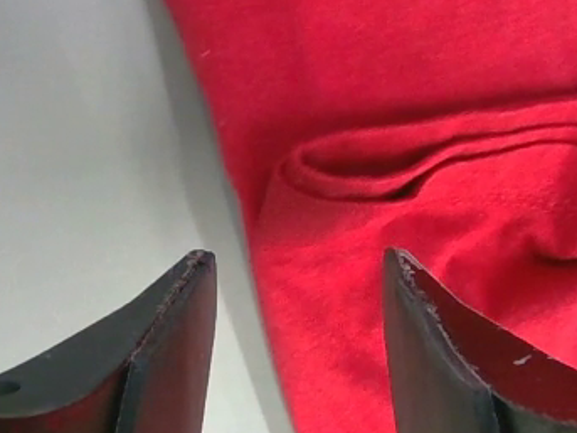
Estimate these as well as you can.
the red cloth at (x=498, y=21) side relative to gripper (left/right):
Right
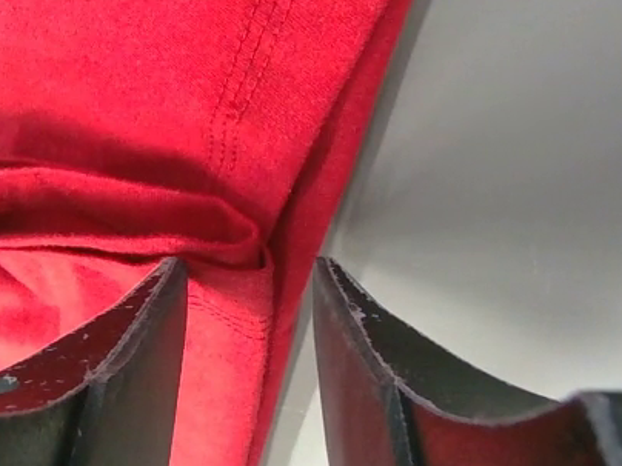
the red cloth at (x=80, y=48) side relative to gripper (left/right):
Left
